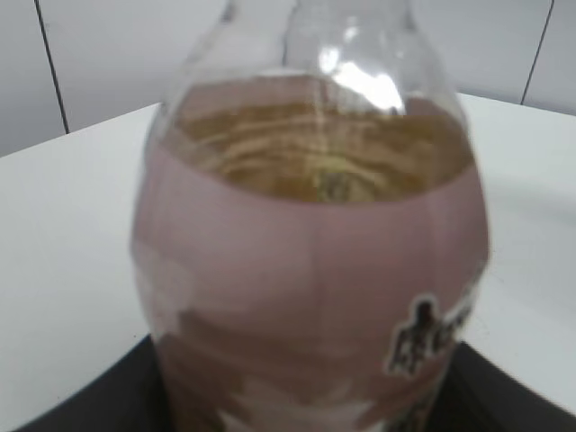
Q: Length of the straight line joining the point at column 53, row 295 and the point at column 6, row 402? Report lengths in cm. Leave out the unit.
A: 6.8
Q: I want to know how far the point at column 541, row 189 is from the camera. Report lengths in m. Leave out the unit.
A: 0.373
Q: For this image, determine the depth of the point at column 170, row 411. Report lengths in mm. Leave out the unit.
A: 89
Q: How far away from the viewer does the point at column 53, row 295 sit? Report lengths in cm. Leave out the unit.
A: 25.5
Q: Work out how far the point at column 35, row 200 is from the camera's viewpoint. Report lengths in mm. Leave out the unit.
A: 339
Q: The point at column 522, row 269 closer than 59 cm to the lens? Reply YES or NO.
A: YES
